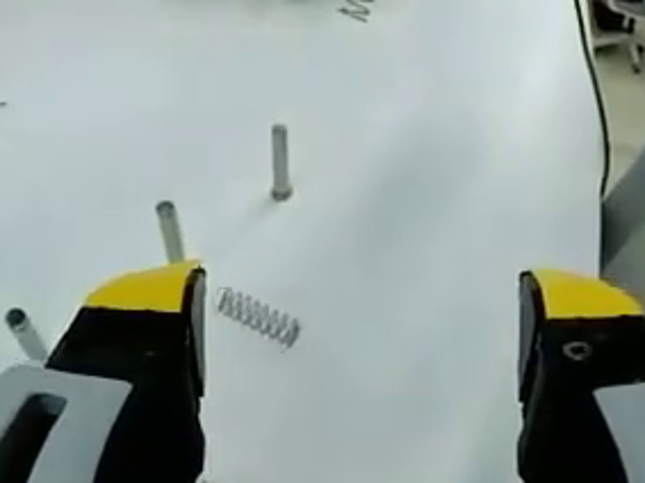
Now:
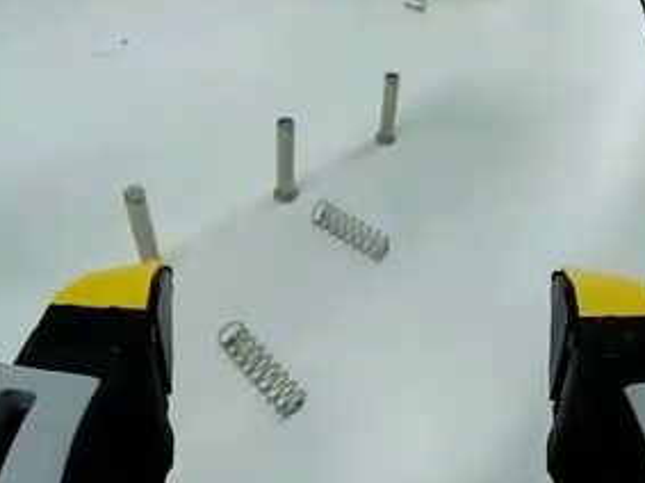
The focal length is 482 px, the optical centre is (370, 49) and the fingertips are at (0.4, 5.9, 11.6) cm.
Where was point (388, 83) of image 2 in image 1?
[275, 136]
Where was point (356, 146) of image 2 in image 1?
[256, 206]
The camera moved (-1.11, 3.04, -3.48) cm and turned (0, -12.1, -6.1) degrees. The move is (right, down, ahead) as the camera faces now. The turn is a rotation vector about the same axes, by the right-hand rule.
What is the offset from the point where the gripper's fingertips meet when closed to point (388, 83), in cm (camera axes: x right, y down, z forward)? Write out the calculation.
Match in image 1: (275, 136)
Lens distortion: small
Corrected for the turn = (275, 136) rotated by (0, 12.1, 6.1) degrees = (369, 129)
Parallax in y = 129 - 83 = 46 px
Pixels from centre = 129 - 49 = 80 px
Depth = (focal length * move down - pixels from centre * move ahead) / parallax = (482 * 3.04 - 80 * (-3.48)) / 46 = (1465.28 - (-278.4)) / 46 = 1743.68 / 46 = 37.9 cm
Right of the camera = (x - centre x) * depth / focal length = (388 - 370) * 37.9 / 482 = 1.4 cm
Down from the camera = (y - centre y) * depth / focal length = (83 - 49) * 37.9 / 482 = 2.7 cm
From the fingertips = (right, down, depth) - fingertips = (1.4, 2.7, 37.9) - (0.4, 5.9, 11.6) = (1.0, -3.2, 26.3) cm
If I closed now, would that point be between the fingertips? no
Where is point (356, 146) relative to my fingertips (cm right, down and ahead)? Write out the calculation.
Match in image 1: (256, 206)
Lens distortion: too large to triangulate
Depth by eye ~ 38.3 cm
Right of the camera = (x - centre x) * depth / focal length = (356 - 370) * 38.3 / 482 = -1.1 cm
Down from the camera = (y - centre y) * depth / focal length = (146 - 49) * 38.3 / 482 = 7.7 cm
From the fingertips = (right, down, depth) - fingertips = (-1.1, 7.7, 38.3) - (0.4, 5.9, 11.6) = (-1.5, 1.8, 26.7) cm
If I closed now, would that point be between the fingertips? no
